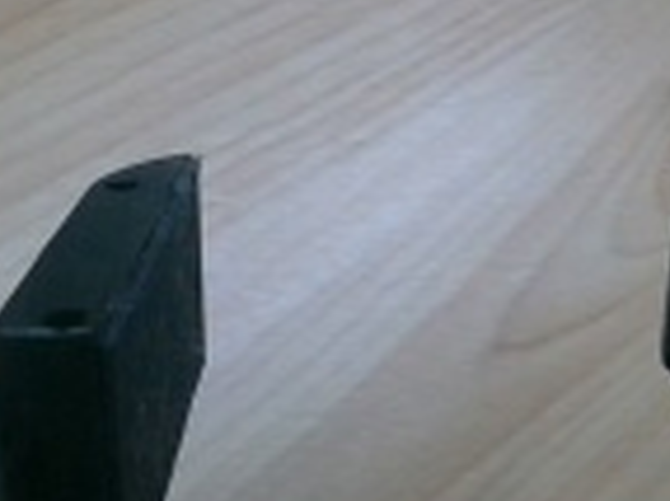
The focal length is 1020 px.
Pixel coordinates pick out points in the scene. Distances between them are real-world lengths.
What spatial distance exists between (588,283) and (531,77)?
49 millimetres

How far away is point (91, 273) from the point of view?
0.081 m

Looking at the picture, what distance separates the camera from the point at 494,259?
183 mm

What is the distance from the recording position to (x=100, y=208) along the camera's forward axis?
0.092 meters

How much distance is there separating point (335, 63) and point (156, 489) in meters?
0.132

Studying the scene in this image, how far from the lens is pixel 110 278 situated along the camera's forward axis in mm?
80

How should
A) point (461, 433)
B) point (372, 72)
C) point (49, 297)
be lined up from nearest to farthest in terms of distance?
point (49, 297)
point (461, 433)
point (372, 72)

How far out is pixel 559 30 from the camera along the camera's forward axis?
215 millimetres

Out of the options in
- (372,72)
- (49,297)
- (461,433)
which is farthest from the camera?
(372,72)

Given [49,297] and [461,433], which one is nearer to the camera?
[49,297]

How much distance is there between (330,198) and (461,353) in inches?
1.47

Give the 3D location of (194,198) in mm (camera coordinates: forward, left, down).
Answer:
(106, 15, -5)

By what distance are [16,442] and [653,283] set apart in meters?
0.136

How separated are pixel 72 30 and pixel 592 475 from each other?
12.9cm

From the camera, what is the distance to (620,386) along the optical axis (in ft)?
0.566

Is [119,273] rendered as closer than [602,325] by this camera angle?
Yes

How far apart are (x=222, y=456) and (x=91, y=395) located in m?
0.089

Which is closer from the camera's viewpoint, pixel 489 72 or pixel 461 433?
pixel 461 433

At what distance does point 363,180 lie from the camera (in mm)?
190

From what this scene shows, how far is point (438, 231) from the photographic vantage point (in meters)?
0.185

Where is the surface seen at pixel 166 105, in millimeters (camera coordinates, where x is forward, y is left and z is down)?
(194, 32, -28)

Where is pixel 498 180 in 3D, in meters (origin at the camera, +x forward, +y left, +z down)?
(0.193, -0.031, -0.014)

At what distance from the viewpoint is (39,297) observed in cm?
7.7
